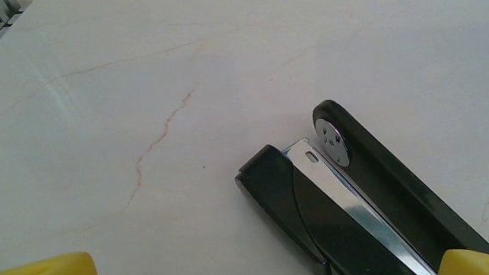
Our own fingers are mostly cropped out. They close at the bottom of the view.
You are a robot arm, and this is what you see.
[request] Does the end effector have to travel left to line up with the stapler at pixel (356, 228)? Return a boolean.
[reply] false
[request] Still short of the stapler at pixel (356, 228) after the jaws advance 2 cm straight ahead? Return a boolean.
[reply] true
